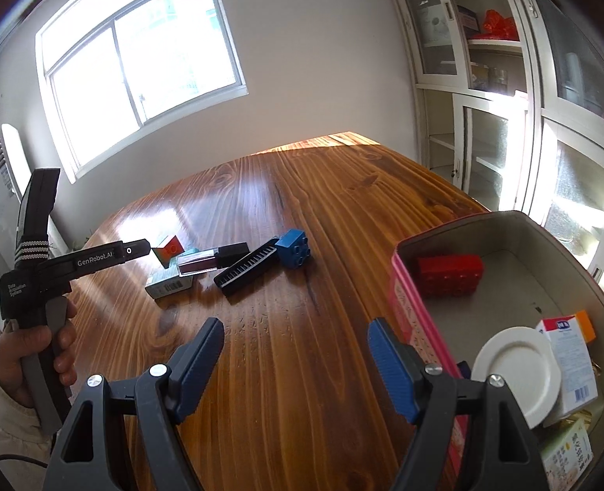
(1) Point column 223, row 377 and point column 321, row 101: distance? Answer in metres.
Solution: ~1.328 m
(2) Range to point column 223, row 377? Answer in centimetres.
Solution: ~17.5 cm
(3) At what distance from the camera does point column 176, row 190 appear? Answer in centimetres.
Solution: ~65.9 cm
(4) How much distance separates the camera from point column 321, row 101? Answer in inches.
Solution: ~44.9 in
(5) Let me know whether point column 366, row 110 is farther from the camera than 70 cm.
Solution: Yes
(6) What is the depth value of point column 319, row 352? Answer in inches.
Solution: ~7.1 in
